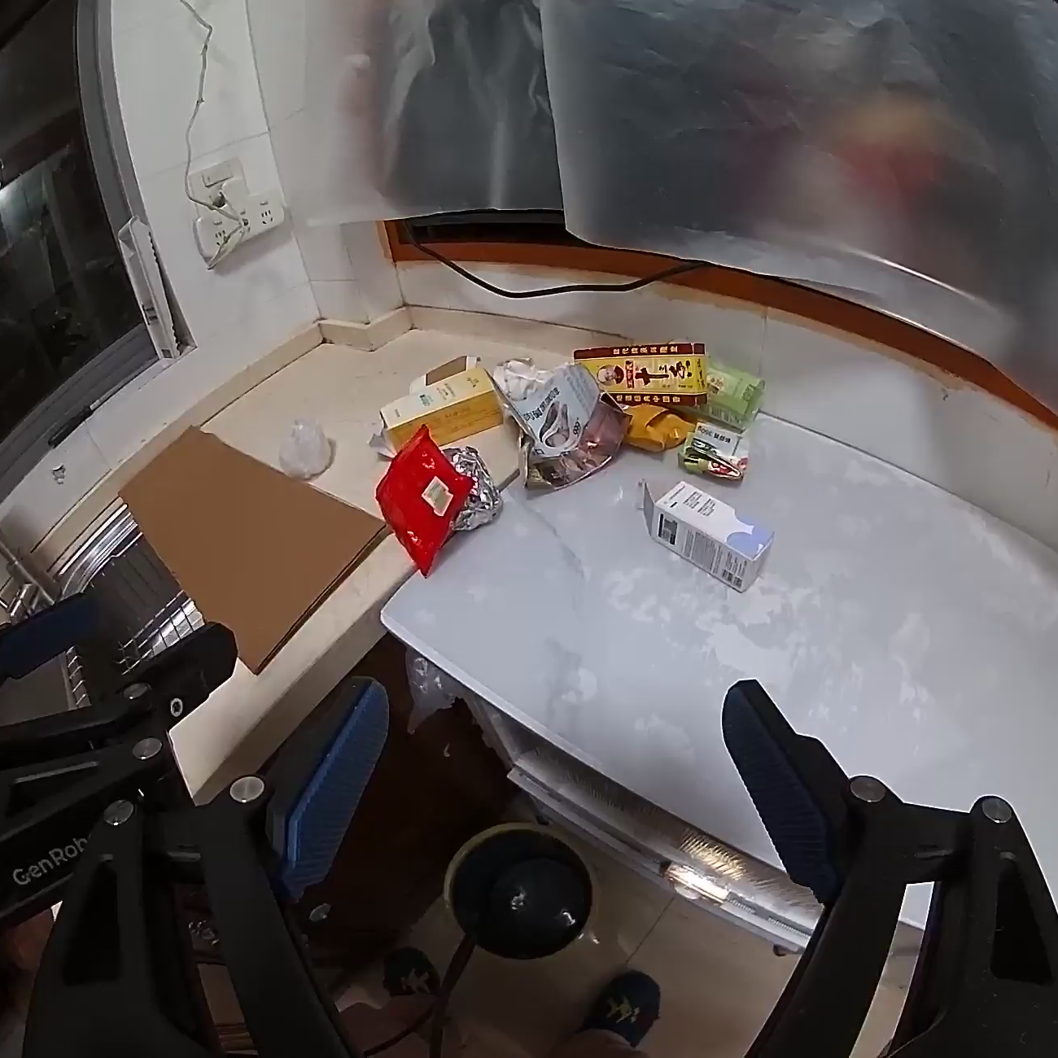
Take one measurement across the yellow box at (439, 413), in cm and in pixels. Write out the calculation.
True span ≈ 12.8 cm
Opposite edges: (384, 434), (496, 392)
Span in the image = sqrt((496 - 384)^2 + (434 - 392)^2) = 120 px
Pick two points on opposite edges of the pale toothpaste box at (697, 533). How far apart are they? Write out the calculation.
True span ≈ 5.5 cm
Opposite edges: (683, 556), (719, 500)
Span in the image = sqrt((719 - 683)^2 + (556 - 500)^2) = 67 px
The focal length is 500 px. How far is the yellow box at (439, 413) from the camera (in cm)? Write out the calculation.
Depth = focal length * true span / span in the image = 500 * 12.8 / 120 = 53.3 cm
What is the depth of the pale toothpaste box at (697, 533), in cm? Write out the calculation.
Depth = focal length * true span / span in the image = 500 * 5.5 / 67 = 41.0 cm
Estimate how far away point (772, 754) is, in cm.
8.8
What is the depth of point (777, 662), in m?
0.34
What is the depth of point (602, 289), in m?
0.54
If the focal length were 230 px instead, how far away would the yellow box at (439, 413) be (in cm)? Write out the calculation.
Depth = focal length * true span / span in the image = 230 * 12.8 / 120 = 24.5 cm
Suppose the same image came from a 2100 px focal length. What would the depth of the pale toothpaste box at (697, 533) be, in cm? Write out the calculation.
Depth = focal length * true span / span in the image = 2100 * 5.5 / 67 = 172.4 cm
